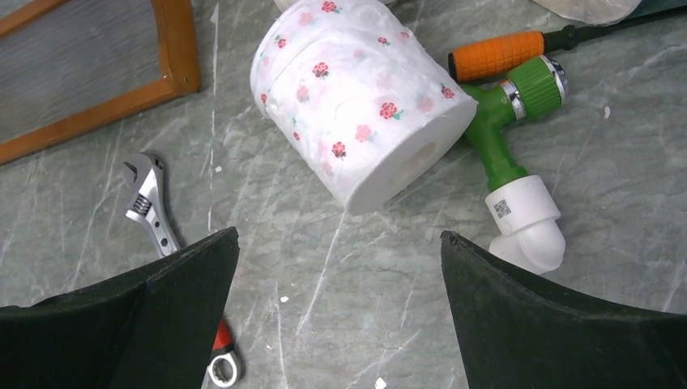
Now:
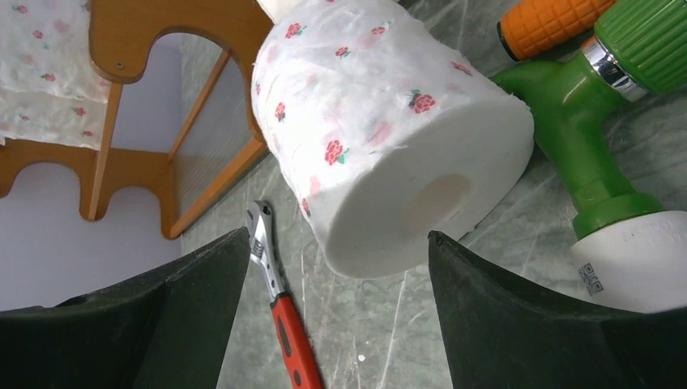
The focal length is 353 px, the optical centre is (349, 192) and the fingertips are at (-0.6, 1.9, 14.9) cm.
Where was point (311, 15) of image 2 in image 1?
[344, 1]
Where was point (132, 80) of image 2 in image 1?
out of view
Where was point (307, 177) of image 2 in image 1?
[354, 125]
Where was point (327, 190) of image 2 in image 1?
[379, 136]
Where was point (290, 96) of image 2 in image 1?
[334, 60]
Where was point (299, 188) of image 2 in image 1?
[331, 133]
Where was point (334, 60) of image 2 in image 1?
[378, 45]
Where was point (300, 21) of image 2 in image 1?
[334, 1]
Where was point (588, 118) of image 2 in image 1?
[497, 123]
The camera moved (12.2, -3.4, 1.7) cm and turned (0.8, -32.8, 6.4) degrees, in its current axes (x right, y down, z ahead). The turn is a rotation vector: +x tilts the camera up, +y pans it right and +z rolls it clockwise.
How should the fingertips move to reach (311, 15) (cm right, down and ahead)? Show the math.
Match in image 1: (344, 1)
Lens distortion: small
Without the rotation = (344, 1) rotated by (-0.8, 32.8, -6.4) degrees = (541, -32)
Disparity in x = 541 − 311 = 230 px
Pixels from centre = 541 − 349 = 192 px
Depth = (focal length × move right − pixels from centre × move ahead) / disparity = (353 × 12.2 − 192 × 1.7) / 230 = (4306.6 − 326.4) / 230 = 3980.2 / 230 = 17.3 cm
Right of the camera = (x − centre x) × depth / focal length = (311 − 349) × 17.3 / 353 = -1.9 cm
Down from the camera = (y − centre y) × depth / focal length = (15 − 192) × 17.3 / 353 = -8.7 cm
From the fingertips = (right, down, depth) − fingertips = (-1.9, -8.7, 17.3) − (-0.6, 1.9, 14.9) = (-1.3, -10.6, 2.4) cm
Between the fingers? no
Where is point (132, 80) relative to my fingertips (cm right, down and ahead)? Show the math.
Match in image 1: out of view, so can't triangulate
Depth by eye ≈ 30.2 cm
Right of the camera ≈ -18.9 cm
Down from the camera ≈ -9.7 cm
From the fingertips = (right, down, depth) − fingertips = (-18.9, -9.7, 30.2) − (-0.6, 1.9, 14.9) = (-18.3, -11.6, 15.3) cm
Between the fingers? no
